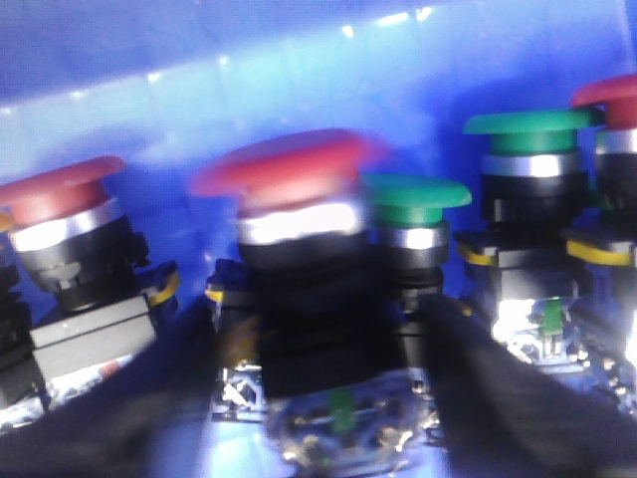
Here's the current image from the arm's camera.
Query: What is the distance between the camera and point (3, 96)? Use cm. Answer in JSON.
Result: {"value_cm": 15.4}
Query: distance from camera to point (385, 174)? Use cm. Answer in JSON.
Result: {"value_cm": 15.7}
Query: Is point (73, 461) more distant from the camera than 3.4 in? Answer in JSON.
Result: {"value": false}
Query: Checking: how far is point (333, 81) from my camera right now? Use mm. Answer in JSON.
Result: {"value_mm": 162}
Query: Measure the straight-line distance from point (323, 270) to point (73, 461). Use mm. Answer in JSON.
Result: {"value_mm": 57}
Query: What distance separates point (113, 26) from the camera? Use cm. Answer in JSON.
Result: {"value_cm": 15.4}
